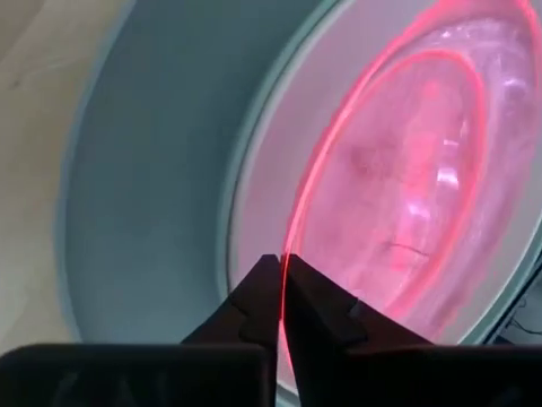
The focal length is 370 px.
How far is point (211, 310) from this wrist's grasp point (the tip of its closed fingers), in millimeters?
55

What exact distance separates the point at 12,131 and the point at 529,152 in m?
0.232

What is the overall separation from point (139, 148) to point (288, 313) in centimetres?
7.0

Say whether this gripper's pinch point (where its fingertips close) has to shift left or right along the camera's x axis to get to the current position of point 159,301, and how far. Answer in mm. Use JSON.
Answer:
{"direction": "left", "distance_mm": 43}

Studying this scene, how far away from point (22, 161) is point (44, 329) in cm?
6.3

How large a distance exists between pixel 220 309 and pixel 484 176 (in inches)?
7.13

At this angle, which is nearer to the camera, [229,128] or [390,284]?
[229,128]

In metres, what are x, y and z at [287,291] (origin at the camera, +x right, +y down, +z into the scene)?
(0.004, 0.021, 0.090)

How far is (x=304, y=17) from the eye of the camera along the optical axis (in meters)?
0.136

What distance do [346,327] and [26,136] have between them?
10.7cm

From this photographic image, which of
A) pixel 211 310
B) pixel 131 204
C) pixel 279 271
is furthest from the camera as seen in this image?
pixel 211 310

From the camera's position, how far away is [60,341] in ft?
0.432

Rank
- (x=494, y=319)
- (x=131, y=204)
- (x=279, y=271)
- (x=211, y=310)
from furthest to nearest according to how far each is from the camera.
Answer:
(x=494, y=319)
(x=211, y=310)
(x=131, y=204)
(x=279, y=271)

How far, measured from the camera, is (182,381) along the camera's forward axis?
0.115ft

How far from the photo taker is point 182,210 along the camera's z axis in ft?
0.426

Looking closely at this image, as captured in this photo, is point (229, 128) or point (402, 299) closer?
point (229, 128)

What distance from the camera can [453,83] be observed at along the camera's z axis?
0.174m

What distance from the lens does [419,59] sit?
0.161 metres

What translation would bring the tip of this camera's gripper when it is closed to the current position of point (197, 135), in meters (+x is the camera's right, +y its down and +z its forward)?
(-0.027, -0.043, 0.017)

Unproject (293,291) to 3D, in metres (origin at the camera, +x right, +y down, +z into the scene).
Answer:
(0.005, 0.021, 0.087)

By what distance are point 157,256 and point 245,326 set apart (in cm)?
7.5

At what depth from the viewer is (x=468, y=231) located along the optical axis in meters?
0.206

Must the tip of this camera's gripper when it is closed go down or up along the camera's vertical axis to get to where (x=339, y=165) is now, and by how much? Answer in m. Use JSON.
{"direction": "up", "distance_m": 0.035}

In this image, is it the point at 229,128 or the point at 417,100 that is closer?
the point at 229,128

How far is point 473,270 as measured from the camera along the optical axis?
21.2cm

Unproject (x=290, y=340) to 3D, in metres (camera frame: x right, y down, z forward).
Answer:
(0.005, 0.034, 0.092)

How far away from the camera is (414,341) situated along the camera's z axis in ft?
0.196
